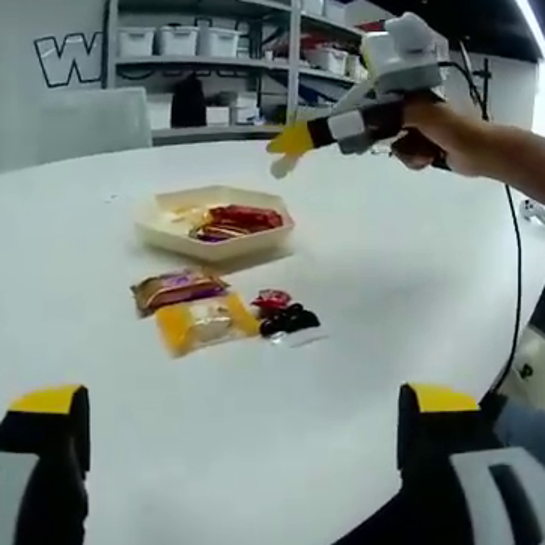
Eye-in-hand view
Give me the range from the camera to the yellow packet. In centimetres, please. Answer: 24.7 centimetres
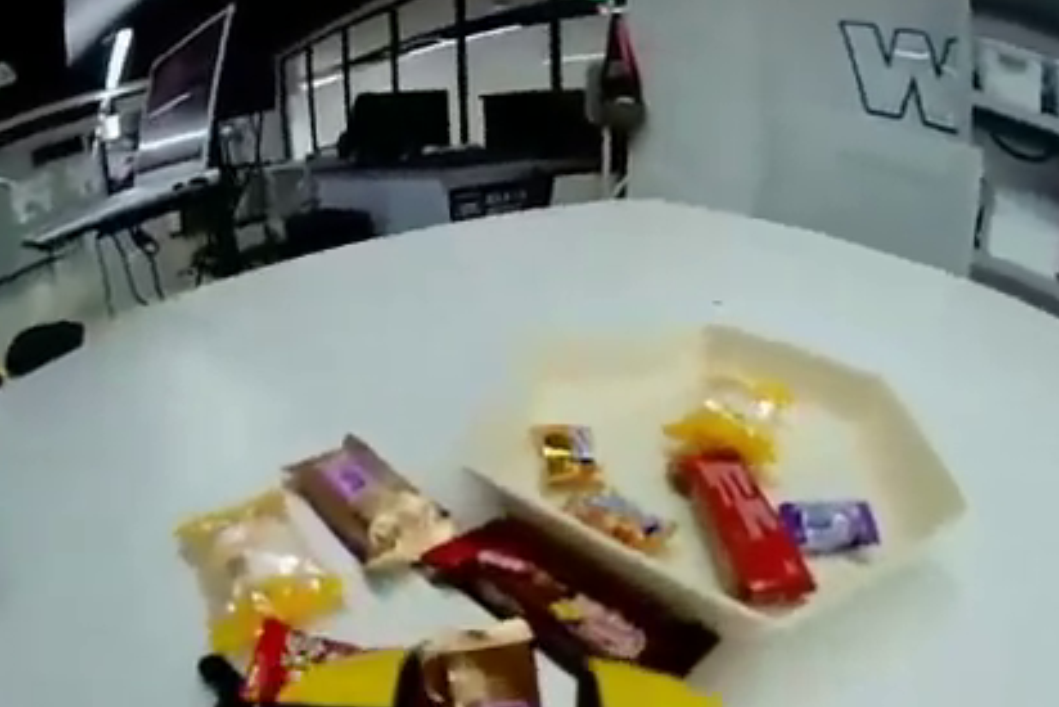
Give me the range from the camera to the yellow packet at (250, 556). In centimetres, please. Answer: 17.0 centimetres
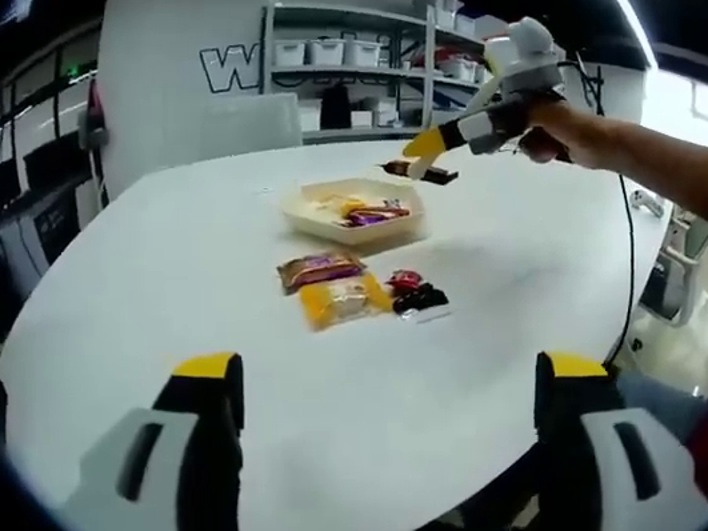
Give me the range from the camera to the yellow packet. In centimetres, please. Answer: 23.7 centimetres
